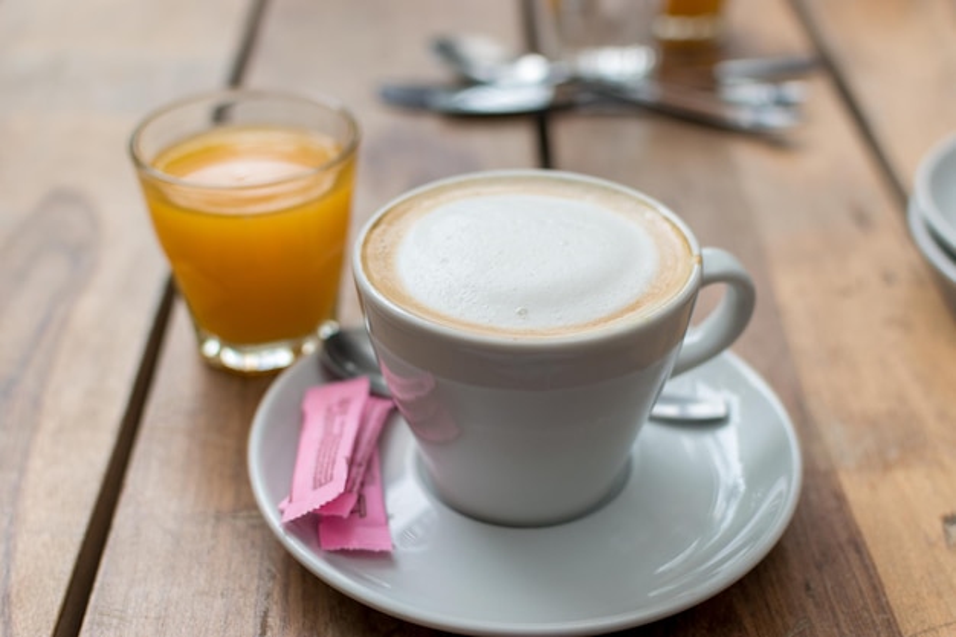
<question>I'm curious how wide the pink sugar packet at (x=326, y=445) is. [cm]</question>
<answer>1.6 centimetres</answer>
<question>From where the camera stands, is the cup rim at (x=532, y=339) or the glass of orange juice at (x=252, y=216) closer?</question>
<answer>The cup rim</answer>
<question>Can the hand, opened 14 centimetres, get around the white coffee cup at (x=536, y=332)?</question>
<answer>Yes</answer>
<question>Roughly how long would you say the cappuccino at (x=526, y=255) is, in cm?</question>
<answer>9.3 centimetres</answer>
<question>Tell me how wide the glass of orange juice at (x=252, y=216) is. [cm]</question>
<answer>6.5 centimetres</answer>
<question>How long is the cup rim at (x=532, y=339) in actual size, in cm?</question>
<answer>8.9 centimetres</answer>
